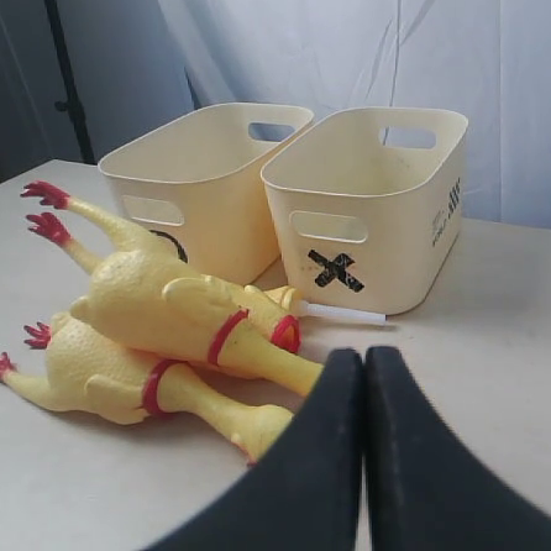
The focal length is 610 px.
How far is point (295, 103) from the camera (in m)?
1.035
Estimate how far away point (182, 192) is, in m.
0.617
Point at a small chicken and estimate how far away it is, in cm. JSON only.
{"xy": [111, 381], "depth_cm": 49.7}
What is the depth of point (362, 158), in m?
0.793
